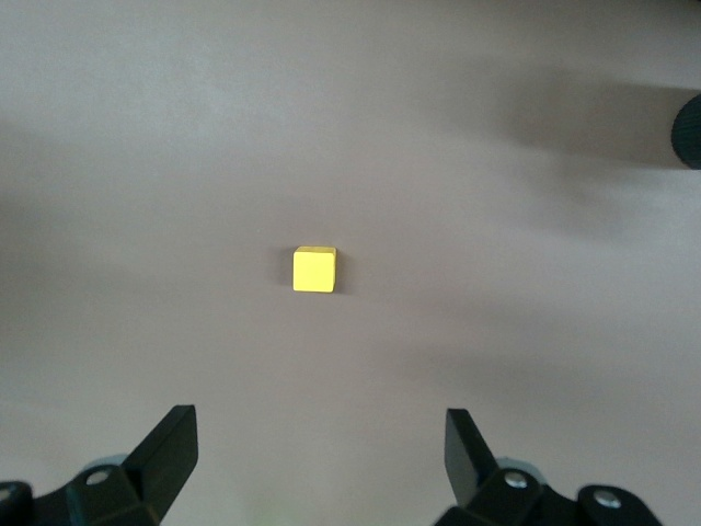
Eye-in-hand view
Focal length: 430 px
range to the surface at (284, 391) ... 0.606 m
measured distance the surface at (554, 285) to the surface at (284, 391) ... 0.402 m
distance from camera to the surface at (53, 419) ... 0.622 m
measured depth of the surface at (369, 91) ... 0.525 m
